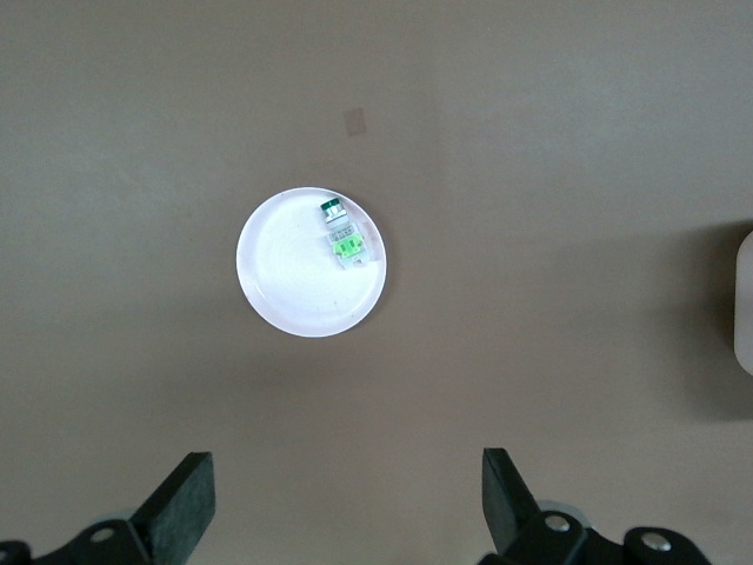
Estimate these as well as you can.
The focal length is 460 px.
[request] How far is the plate near (294,279) from where the fingertips are? Measure in inches. No need to be exact.
[reply] 17 in
